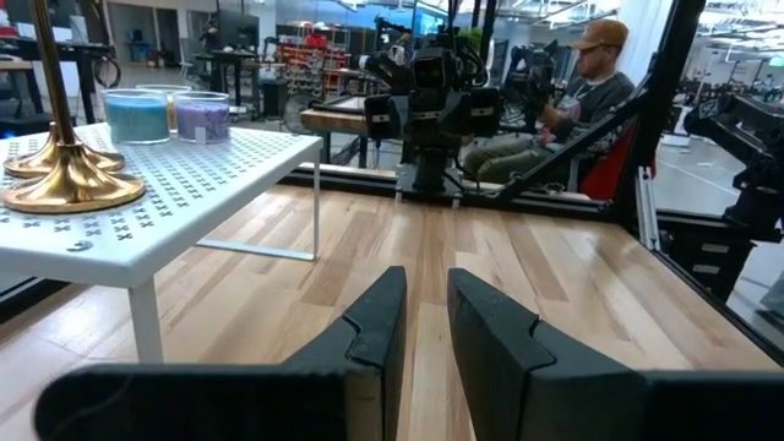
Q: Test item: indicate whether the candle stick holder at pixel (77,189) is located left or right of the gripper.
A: left
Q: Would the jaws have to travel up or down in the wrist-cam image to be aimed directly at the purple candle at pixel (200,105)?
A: up
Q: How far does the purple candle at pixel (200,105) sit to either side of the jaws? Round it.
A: 20cm to the left
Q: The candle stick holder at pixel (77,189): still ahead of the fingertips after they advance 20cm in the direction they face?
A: no
